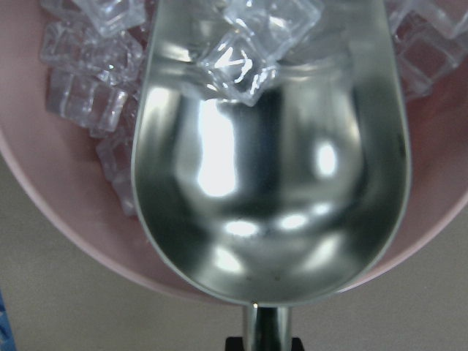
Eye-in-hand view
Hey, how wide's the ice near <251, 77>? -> Looks like 0.026 metres.
